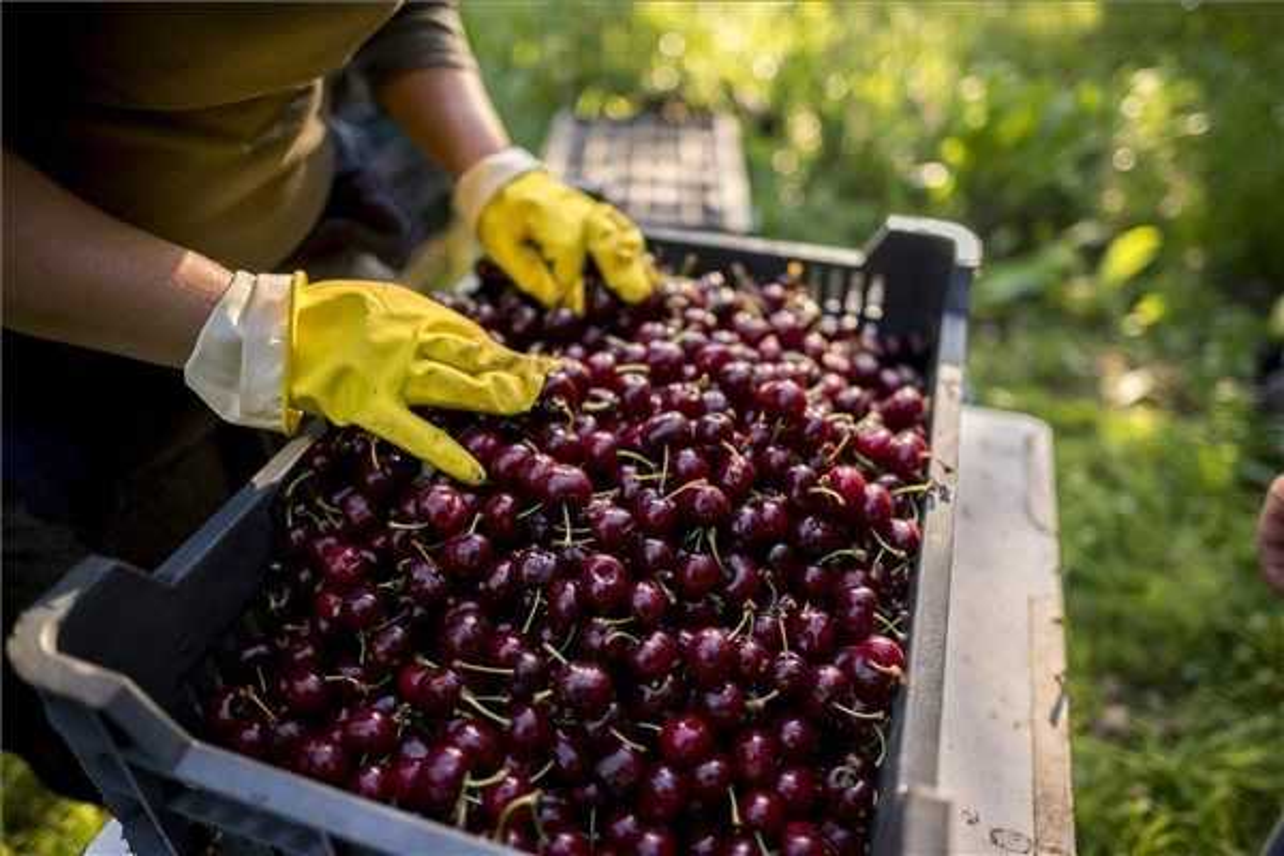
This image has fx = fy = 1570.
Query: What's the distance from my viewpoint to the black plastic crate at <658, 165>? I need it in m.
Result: 2.60 m
